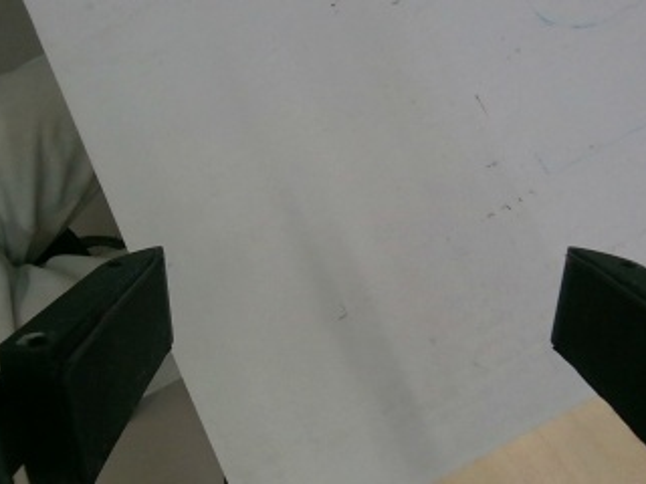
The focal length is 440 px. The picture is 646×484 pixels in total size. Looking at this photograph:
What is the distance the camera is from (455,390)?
0.247m

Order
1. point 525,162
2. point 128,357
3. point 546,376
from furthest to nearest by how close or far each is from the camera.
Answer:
point 525,162 → point 546,376 → point 128,357

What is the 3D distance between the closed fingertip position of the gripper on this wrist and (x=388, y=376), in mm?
157

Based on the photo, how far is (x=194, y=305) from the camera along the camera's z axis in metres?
0.261

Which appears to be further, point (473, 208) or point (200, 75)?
point (200, 75)

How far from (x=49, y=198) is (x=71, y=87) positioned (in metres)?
0.215

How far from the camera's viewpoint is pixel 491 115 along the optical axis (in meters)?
0.274

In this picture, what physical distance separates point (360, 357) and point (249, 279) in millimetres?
80

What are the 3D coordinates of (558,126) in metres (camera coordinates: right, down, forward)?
(0.146, -0.072, 0.272)

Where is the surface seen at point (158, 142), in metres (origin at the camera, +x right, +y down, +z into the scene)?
(-0.105, -0.064, 0.279)

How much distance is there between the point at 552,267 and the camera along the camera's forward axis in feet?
0.842

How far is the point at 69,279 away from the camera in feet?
1.336

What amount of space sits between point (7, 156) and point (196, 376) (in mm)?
331

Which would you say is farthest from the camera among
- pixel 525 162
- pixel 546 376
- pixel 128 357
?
pixel 525 162

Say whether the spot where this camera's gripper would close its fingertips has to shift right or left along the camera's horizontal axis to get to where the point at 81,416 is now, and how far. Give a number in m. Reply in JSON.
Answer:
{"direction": "left", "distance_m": 0.043}

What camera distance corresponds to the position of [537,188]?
26.5cm

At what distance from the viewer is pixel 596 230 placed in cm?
26.0

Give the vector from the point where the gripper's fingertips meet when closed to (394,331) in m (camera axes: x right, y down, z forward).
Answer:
(0.033, 0.046, 0.141)

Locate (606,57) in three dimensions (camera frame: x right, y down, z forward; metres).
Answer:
(0.181, -0.118, 0.278)

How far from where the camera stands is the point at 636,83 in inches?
10.81

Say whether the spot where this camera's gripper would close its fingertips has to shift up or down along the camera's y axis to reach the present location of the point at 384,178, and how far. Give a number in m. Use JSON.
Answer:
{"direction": "up", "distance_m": 0.045}

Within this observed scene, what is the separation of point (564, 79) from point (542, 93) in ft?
0.058

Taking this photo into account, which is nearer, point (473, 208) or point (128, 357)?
point (128, 357)

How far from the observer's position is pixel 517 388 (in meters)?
0.246

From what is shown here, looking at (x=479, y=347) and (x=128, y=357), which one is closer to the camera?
(x=128, y=357)

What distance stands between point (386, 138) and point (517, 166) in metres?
0.082

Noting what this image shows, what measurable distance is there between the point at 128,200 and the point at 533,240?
24.9 cm
